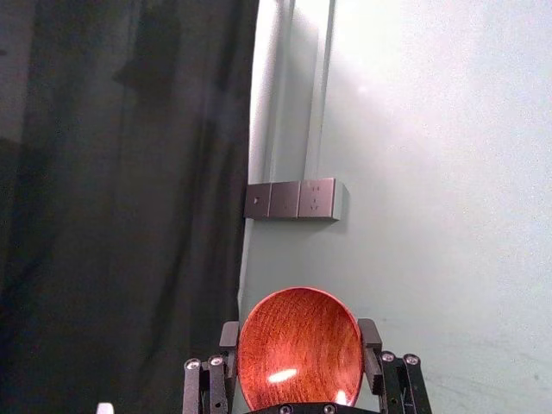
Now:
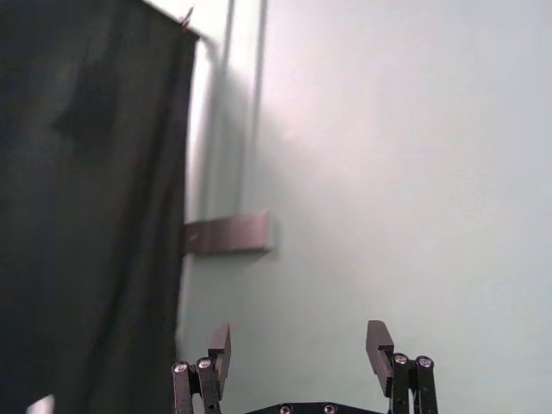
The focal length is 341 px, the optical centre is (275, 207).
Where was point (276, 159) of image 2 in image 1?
[348, 118]
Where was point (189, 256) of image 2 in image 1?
[249, 219]
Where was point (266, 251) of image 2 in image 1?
[332, 221]
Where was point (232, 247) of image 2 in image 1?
[296, 214]
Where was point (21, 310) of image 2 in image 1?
[94, 266]
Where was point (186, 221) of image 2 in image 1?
[249, 182]
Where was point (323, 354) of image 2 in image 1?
[390, 337]
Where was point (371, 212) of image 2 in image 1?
[461, 186]
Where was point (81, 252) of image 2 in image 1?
[145, 212]
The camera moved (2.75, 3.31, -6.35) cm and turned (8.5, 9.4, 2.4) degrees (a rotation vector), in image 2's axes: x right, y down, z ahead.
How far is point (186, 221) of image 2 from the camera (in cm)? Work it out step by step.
Match in image 1: (249, 182)
Lens distortion: small
Corrected for the turn = (249, 182) rotated by (-8.5, -9.4, -2.4) degrees = (191, 235)
Disparity in y = 235 - 221 = 14 px
Pixels from centre = 235 - 207 = 28 px
Depth = (focal length * move down - pixels from centre * move ahead) / disparity = (341 * 3.31 - 28 * (-6.35)) / 14 = (1128.71 - (-177.8)) / 14 = 1306.51 / 14 = 93.3 cm
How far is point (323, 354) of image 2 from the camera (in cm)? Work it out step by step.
Match in image 1: (390, 337)
Lens distortion: small
Corrected for the turn = (390, 337) rotated by (-8.5, -9.4, -2.4) degrees = (342, 388)
Disparity in y = 388 - 354 = 34 px
Pixels from centre = 388 - 207 = 181 px
Depth = (focal length * move down - pixels from centre * move ahead) / disparity = (341 * 3.31 - 181 * (-6.35)) / 34 = (1128.71 - (-1149.35)) / 34 = 2278.06 / 34 = 67.0 cm
